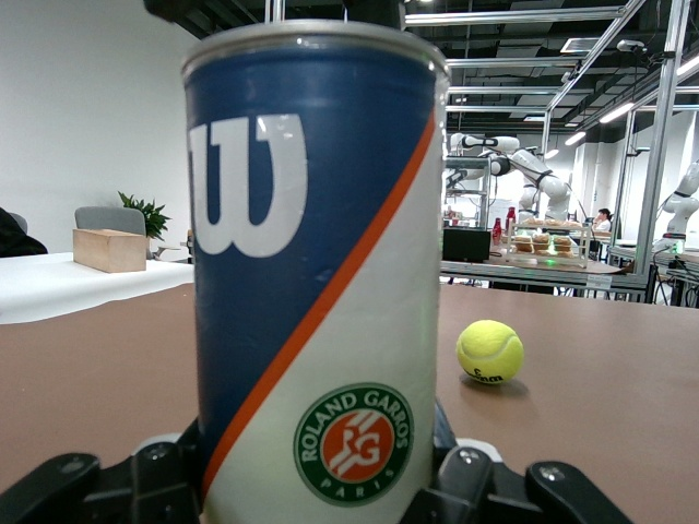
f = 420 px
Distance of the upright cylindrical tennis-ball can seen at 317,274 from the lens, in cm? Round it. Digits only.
9
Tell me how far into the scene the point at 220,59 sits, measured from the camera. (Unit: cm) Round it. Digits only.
9
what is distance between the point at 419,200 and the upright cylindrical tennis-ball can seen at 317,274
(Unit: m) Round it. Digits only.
0.03
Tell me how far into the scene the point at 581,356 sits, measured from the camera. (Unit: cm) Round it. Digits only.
56
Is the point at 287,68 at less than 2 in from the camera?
No.
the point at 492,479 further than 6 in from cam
No.
